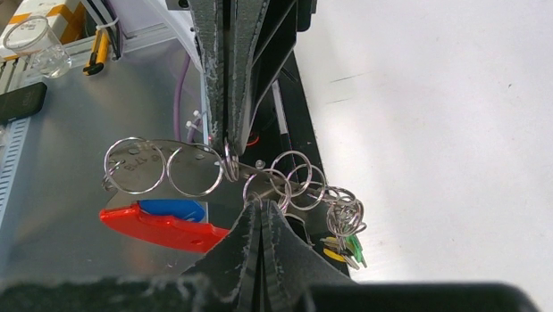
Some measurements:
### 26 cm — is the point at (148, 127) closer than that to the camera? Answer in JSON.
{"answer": false}

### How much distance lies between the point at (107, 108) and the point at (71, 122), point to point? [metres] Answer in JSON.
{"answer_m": 0.071}

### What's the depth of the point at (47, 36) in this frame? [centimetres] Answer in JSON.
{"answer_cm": 105.5}

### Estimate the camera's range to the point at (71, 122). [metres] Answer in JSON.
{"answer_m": 0.667}

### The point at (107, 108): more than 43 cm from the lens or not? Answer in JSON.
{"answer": true}

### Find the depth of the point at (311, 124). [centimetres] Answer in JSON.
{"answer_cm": 55.9}

